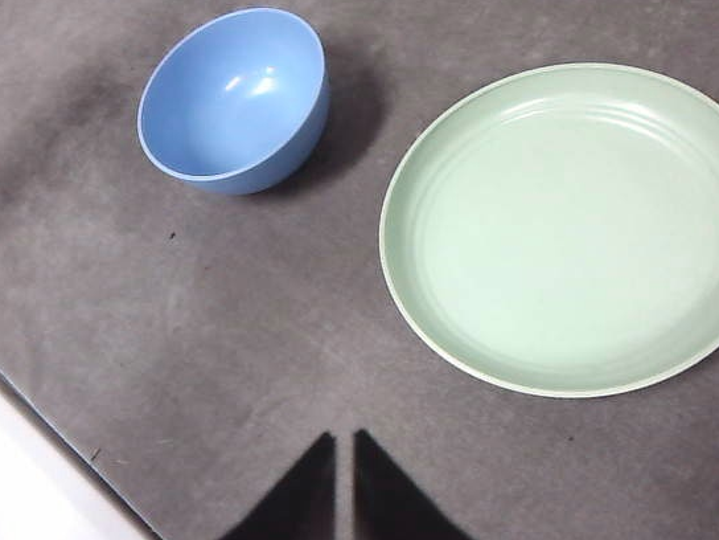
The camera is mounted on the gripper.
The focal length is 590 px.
The fingertips lie closer to one of the blue bowl at (233, 107) and the green plate at (567, 229): the green plate.
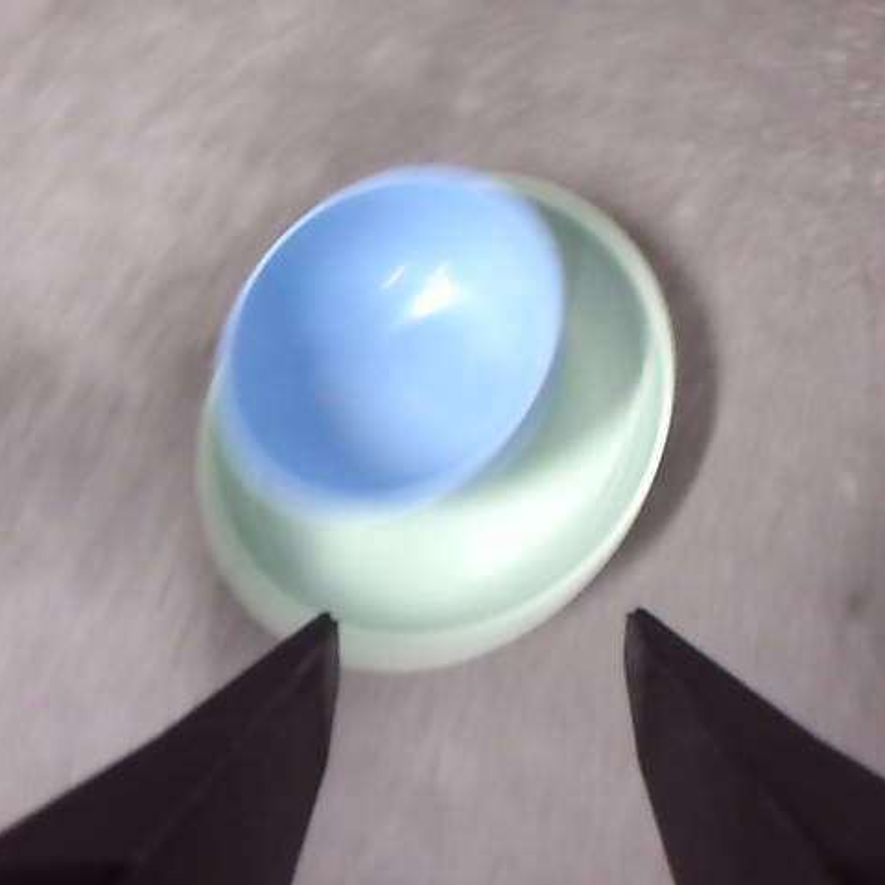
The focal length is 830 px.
The fingertips lie closer to one of the blue bowl at (391, 342) and the green plate at (432, 585): the green plate.
